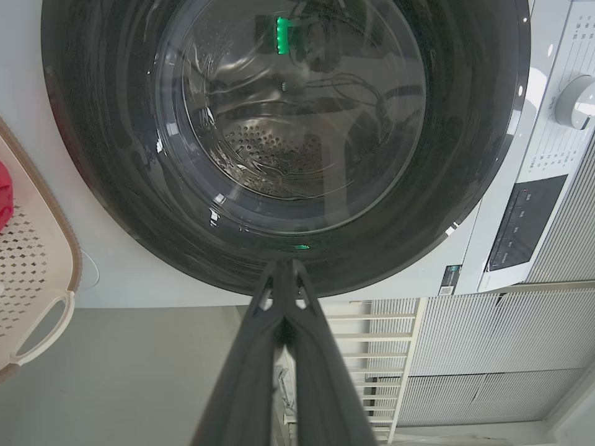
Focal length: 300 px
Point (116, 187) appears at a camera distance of 0.371 m.
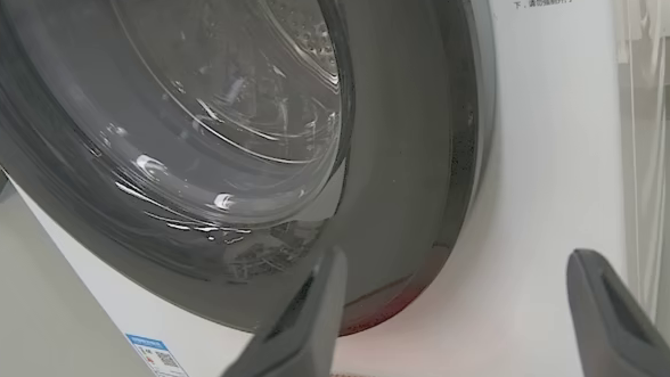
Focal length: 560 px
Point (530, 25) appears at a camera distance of 0.290 m.
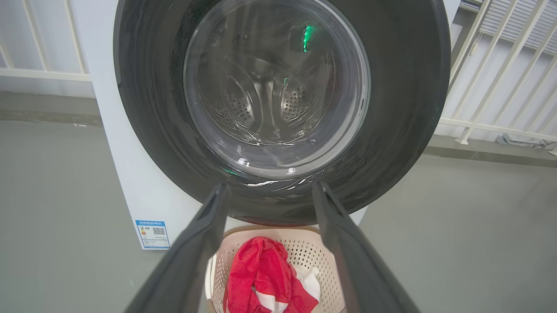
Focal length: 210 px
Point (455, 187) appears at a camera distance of 1.207 m.
